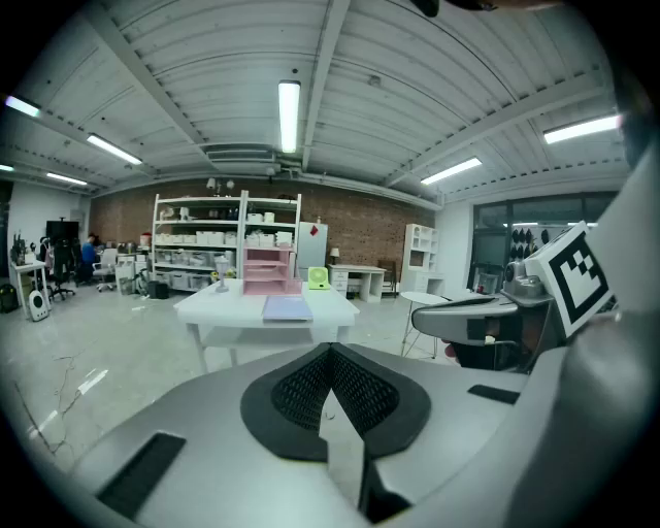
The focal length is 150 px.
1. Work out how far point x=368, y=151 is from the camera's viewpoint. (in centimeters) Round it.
Looks like 238 centimeters.
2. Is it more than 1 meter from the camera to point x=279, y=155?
yes
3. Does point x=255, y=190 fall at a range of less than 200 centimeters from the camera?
no
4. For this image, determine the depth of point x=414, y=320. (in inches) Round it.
I'd say 6 inches.
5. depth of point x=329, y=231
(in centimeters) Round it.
Maybe 344 centimeters.
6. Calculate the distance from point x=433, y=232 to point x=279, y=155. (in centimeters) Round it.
Somewhere around 418 centimeters.
